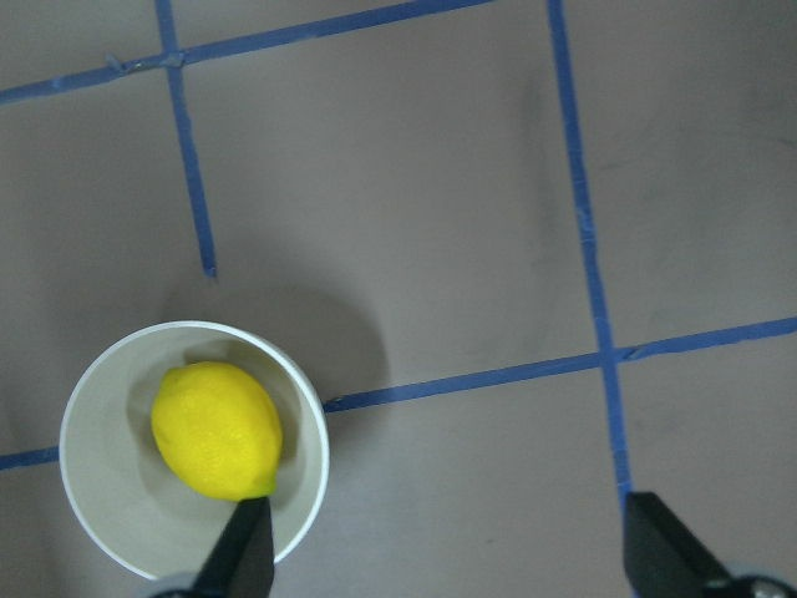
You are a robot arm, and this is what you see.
In image coordinates, must the lemon move up or down to reach the bowl at x=158, y=528?
down
Is the width of the lemon larger than 10 centimeters? Answer yes or no.
no
